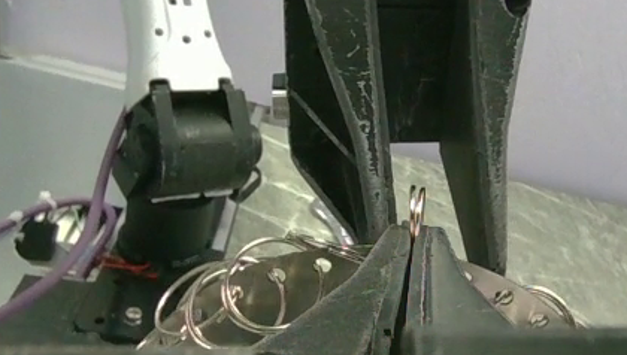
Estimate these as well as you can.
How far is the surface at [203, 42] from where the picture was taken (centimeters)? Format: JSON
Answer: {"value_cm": 47.8}
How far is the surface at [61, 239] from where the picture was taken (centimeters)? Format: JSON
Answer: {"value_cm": 53.3}
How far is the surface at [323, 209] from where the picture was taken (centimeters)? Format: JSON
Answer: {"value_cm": 65.5}
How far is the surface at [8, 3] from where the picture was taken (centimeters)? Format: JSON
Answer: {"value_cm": 75.6}
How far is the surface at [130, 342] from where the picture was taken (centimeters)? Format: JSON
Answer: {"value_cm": 47.0}
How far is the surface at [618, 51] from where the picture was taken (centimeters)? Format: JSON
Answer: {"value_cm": 73.0}
